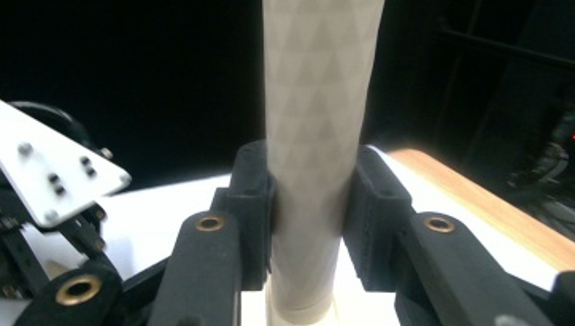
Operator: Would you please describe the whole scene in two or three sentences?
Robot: A black gripper is holding a tall, pale, rounded object with a pattern of triangles on it. Below is a bright white surface with a wood-coloured edge on the right, and a white plate with dark mechanical parts is on the left. The background is mostly dark.
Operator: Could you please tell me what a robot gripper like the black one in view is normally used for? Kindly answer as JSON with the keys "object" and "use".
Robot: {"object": "robot gripper", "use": "grasping, holding and moving objects"}
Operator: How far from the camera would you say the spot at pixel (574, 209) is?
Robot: The depth is 163.1 cm.
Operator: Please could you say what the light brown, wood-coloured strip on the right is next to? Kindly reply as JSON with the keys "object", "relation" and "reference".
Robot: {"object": "wood-coloured strip", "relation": "next to", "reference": "bright white surface"}
